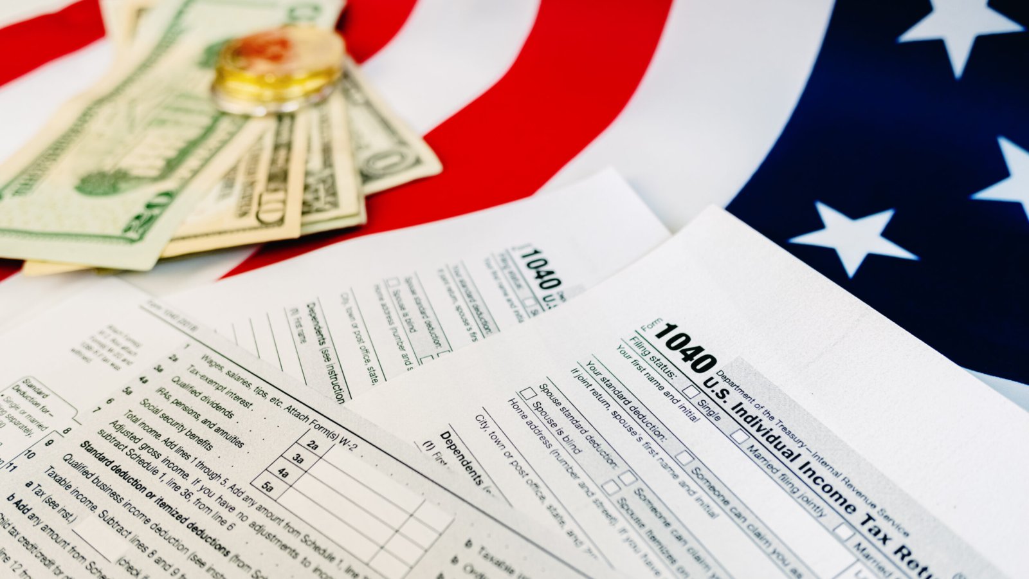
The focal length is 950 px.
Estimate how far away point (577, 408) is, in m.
0.276
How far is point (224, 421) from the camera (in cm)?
27.6
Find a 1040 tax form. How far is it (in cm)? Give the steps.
Location: (429, 285)
Endpoints: (219, 330), (660, 224)
Apparent size = sqrt((660 - 219)^2 + (330 - 224)^2) = 454 px
Physical size ≈ 15.5 cm
Distance = focal length * physical size / apparent size = 950 * 15.5 / 454 = 32.4 cm
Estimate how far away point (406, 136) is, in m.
0.398
